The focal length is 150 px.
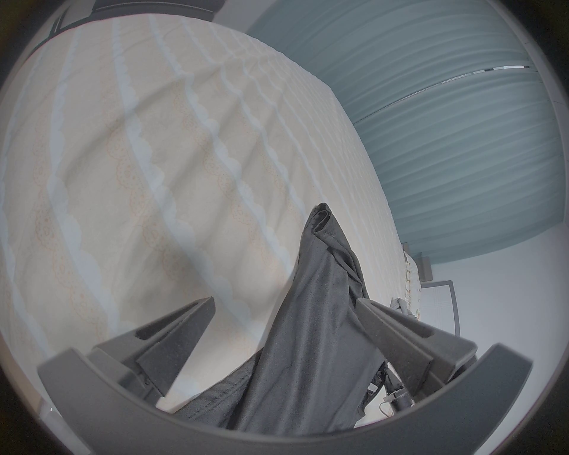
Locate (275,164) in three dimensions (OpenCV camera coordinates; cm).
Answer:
(-1.2, -8.5, 19.9)

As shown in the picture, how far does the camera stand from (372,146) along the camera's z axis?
1.13m

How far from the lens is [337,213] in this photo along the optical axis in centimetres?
29.3

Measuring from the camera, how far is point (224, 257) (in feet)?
0.41

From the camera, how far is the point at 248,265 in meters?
0.14

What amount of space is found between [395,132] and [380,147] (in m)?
0.19

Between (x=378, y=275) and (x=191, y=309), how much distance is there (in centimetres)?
50.2

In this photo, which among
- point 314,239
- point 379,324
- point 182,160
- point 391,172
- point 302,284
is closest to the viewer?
point 379,324

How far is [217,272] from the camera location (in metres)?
0.12

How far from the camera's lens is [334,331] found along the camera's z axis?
197mm

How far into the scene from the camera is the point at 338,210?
30.3 cm

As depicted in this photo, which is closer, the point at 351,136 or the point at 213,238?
the point at 213,238

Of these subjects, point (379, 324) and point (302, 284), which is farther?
point (302, 284)

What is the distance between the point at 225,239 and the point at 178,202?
0.05 metres

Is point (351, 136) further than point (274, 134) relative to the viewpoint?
Yes

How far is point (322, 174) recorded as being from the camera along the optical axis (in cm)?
29.3

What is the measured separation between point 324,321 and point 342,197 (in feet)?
0.85

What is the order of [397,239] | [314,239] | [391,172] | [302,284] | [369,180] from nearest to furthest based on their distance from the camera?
[302,284], [314,239], [369,180], [397,239], [391,172]

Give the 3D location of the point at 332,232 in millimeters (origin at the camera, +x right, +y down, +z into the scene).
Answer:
(70, 8, 215)

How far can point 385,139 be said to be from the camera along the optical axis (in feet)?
3.40

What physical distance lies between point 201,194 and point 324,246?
16.8 centimetres

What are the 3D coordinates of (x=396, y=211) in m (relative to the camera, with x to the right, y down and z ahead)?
(1.097, -0.157, 1.288)

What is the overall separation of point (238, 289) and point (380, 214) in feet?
2.41
